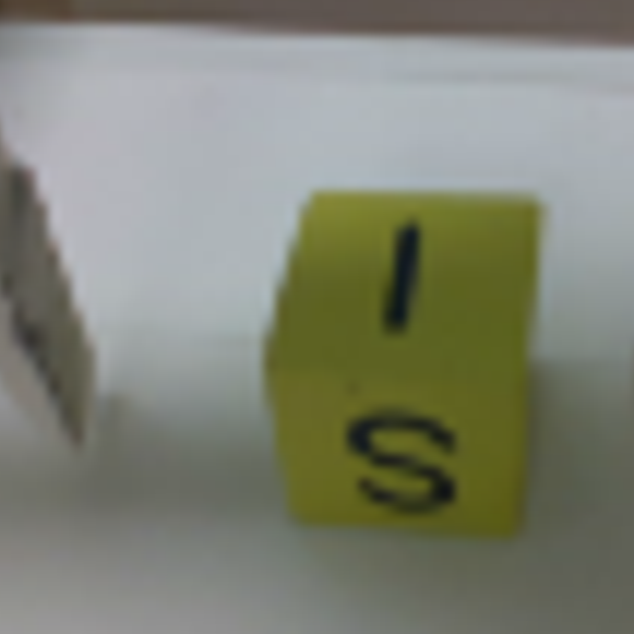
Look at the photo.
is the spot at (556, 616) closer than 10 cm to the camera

No.

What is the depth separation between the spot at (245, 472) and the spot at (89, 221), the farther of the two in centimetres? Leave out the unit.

4.1

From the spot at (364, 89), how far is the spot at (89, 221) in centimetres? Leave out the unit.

6.1

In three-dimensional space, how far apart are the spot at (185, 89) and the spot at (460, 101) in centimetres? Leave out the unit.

5.5

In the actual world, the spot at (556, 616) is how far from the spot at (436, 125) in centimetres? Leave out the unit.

10.7

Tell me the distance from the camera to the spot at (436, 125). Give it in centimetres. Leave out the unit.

24.4

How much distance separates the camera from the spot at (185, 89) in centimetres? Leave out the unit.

25.7

